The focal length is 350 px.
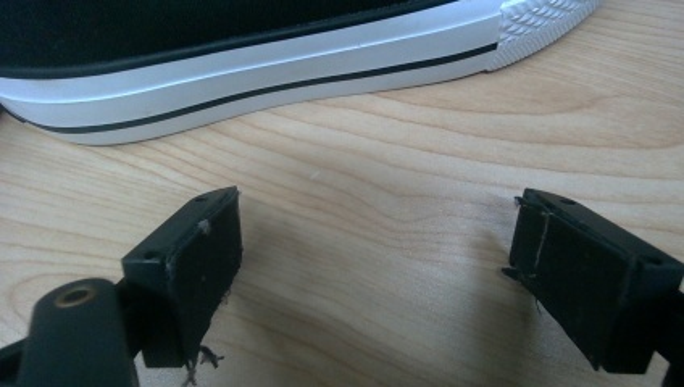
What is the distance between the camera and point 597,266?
64 millimetres

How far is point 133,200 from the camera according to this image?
111mm

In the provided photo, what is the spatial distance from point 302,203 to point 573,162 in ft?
0.301

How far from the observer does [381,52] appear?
0.372ft

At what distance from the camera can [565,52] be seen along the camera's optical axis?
142 mm

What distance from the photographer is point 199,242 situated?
6.7cm

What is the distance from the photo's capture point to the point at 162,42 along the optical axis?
3.72 inches

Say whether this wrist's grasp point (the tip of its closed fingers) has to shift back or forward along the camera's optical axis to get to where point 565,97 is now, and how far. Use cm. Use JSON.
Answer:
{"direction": "forward", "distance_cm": 1.8}

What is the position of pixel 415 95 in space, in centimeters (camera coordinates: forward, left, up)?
(13.1, -2.8, 3.6)

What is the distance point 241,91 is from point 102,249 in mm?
64

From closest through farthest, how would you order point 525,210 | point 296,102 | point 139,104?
point 525,210 < point 139,104 < point 296,102

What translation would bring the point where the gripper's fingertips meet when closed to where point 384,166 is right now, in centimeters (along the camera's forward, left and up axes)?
(0.4, -0.6, 1.5)

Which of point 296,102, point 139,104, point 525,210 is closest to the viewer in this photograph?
point 525,210

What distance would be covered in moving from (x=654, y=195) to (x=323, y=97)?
0.374 feet

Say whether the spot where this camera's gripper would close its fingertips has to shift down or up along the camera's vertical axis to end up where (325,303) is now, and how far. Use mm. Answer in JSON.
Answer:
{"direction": "down", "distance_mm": 24}

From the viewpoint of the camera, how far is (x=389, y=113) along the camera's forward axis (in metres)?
0.127

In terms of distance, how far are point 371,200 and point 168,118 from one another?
71 mm

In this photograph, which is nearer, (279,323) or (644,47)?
(279,323)

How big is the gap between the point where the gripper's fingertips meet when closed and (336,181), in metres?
0.015

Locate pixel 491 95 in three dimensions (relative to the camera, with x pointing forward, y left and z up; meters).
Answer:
(0.131, -0.056, 0.036)

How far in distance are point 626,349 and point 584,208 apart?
28 mm

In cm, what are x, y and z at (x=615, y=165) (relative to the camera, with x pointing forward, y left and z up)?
(11.6, -9.2, 0.9)

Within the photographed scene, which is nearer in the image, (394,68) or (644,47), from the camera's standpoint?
(394,68)

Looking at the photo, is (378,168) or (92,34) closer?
(92,34)

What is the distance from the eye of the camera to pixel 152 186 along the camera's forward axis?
11.3 centimetres

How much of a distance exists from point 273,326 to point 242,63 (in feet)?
0.250

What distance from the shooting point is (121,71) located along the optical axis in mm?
96
